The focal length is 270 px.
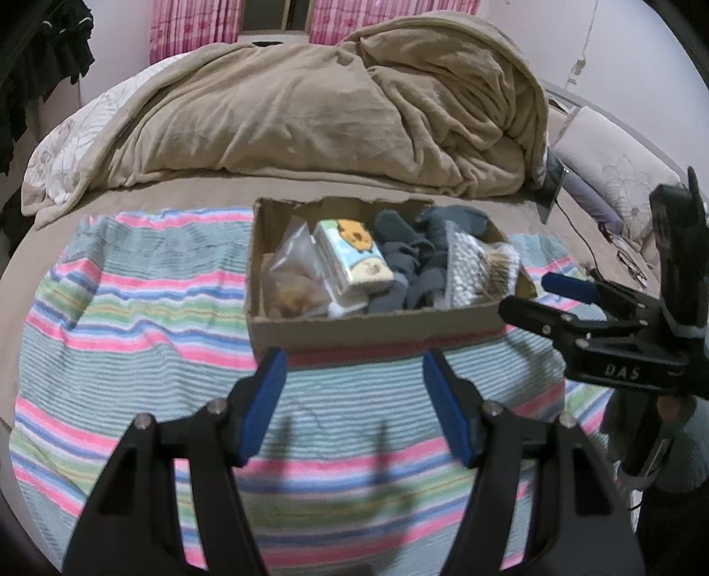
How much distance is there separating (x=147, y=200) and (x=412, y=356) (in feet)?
1.472

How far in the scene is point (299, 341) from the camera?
192 millimetres

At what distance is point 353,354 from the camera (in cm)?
22.1

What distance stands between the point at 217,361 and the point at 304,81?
454 millimetres

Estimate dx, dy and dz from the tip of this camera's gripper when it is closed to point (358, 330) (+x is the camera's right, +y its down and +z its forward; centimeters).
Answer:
(0.5, -0.4, 6.0)

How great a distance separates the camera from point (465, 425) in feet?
0.233

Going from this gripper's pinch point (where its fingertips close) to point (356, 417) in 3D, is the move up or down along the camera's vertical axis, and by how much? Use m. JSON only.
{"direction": "down", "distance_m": 0.064}

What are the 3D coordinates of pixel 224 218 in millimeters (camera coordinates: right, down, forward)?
(-145, -78, 278)

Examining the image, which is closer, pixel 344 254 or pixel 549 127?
pixel 344 254

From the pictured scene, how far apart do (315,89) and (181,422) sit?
0.478 meters

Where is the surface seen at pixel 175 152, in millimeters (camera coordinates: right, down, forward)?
(-297, -226, 344)

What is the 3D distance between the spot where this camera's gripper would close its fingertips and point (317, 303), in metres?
0.072

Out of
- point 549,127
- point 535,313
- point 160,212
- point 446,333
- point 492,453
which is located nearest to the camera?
point 492,453

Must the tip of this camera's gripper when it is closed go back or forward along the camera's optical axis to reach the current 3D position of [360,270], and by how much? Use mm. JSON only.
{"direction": "forward", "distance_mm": 71}

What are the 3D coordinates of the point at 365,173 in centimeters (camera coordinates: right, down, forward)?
(2.3, -20.3, 45.9)

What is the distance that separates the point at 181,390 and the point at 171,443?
0.114 m

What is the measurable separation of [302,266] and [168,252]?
0.181 metres

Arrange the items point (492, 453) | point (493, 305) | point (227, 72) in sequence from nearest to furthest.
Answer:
point (492, 453) → point (493, 305) → point (227, 72)

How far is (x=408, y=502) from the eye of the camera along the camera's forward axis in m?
0.166

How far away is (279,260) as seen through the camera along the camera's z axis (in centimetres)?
19.3

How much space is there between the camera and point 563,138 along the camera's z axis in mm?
984

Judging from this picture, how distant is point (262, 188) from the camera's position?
15.64 inches

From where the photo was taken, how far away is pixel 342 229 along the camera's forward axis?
0.217 meters

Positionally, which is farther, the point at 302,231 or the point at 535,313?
the point at 302,231

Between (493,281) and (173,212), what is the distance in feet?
1.181

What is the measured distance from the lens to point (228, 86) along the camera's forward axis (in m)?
0.368

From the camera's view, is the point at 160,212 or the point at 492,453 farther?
the point at 160,212
